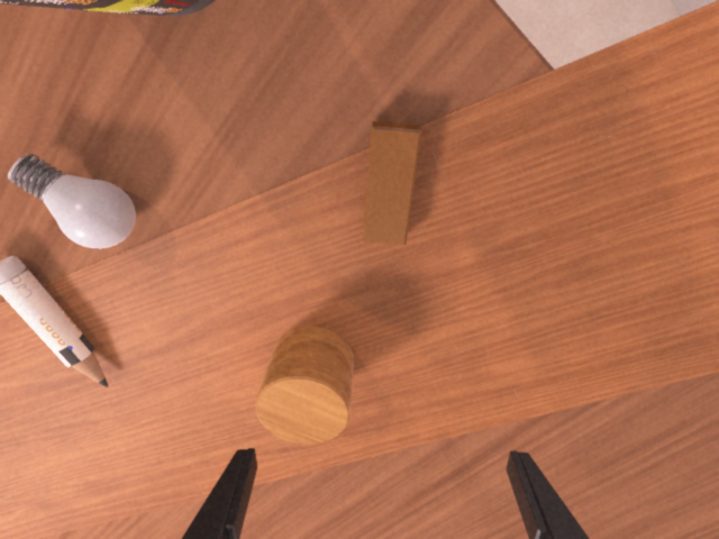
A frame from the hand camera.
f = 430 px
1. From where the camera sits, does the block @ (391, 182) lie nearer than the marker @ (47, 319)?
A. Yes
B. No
A
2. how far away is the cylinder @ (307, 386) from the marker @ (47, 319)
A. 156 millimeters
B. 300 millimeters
A
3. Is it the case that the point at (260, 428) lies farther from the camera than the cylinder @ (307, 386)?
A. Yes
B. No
A
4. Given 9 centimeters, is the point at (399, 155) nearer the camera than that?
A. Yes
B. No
B
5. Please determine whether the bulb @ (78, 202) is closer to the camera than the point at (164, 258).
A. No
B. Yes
B
